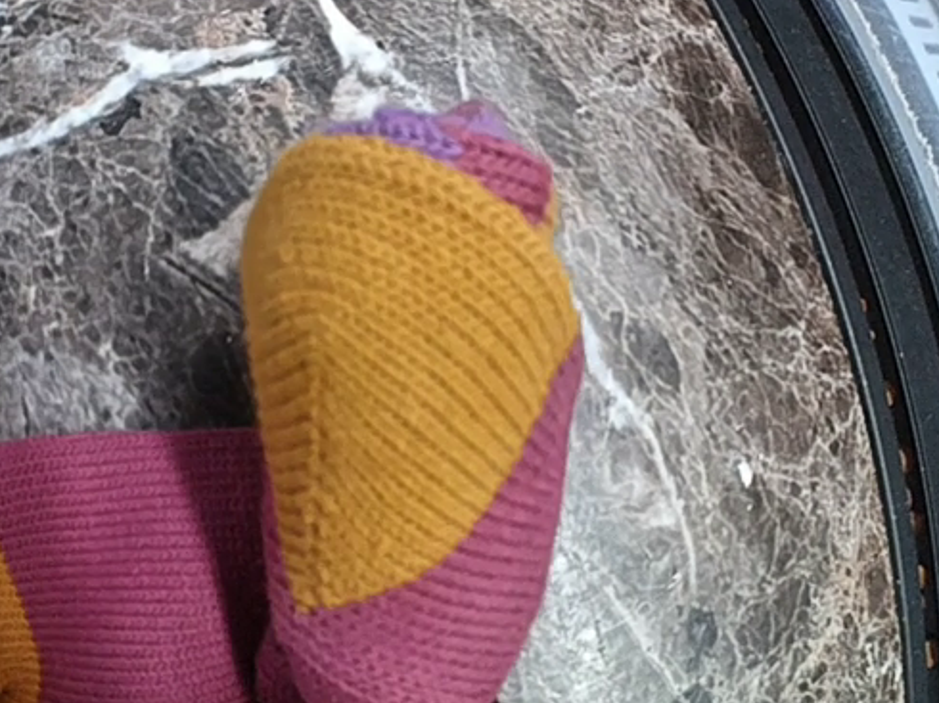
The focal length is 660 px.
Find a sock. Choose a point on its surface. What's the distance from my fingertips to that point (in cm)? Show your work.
Where the fingertips would meet: pixel (416, 690), depth: about 9.2 cm
Sock: pixel (412, 343), depth: about 5.6 cm
Ahead = object depth - fingertip depth = 5.6 - 9.2 = -3.6 cm
Right of the fingertips: about -0.1 cm
Down from the fingertips: about -5.4 cm
Straight-line distance = sqrt(ahead^2 + right^2 + down^2) = sqrt((-3.6)^2 + (-0.1)^2 + (-5.4)^2) = 6.5 cm
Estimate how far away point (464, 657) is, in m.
0.064
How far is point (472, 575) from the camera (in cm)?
6.2
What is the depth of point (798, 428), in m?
0.123
